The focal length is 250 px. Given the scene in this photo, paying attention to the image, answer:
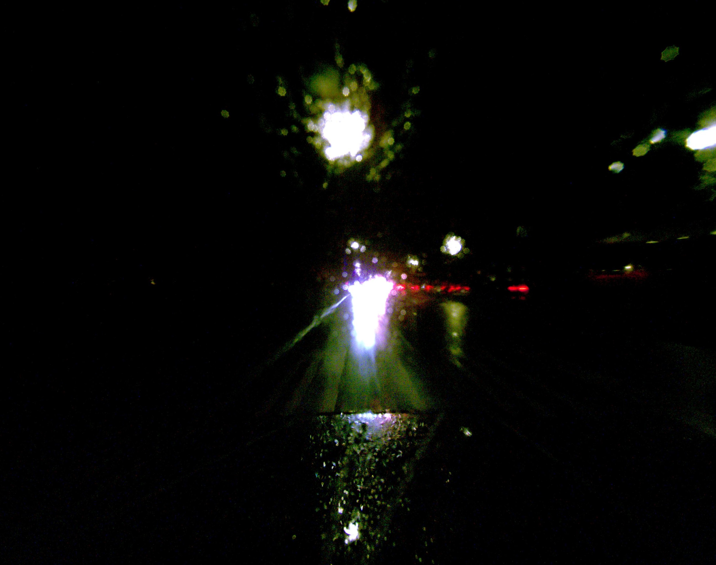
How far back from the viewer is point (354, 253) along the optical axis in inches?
1921

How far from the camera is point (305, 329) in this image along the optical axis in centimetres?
880

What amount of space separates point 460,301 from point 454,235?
67.5m

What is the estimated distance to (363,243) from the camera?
28415 millimetres

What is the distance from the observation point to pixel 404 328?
30.0 feet

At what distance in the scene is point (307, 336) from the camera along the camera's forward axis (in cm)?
837

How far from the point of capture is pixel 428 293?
1242 inches

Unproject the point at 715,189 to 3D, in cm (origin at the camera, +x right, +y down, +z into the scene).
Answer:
(2985, -801, 2106)

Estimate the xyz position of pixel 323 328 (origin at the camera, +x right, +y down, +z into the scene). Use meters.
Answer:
(-1.37, 1.65, 9.53)

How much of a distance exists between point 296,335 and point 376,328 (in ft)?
10.1

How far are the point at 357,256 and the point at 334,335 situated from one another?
137ft

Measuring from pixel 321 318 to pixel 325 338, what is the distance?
387 cm

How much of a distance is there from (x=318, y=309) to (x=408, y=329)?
724 cm

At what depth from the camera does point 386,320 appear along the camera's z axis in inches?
445

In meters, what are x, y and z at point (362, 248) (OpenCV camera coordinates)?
(0.42, -4.44, 29.92)

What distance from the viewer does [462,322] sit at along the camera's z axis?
34.0 ft

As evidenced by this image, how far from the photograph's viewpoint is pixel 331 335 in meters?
8.32

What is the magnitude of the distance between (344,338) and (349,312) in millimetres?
7320
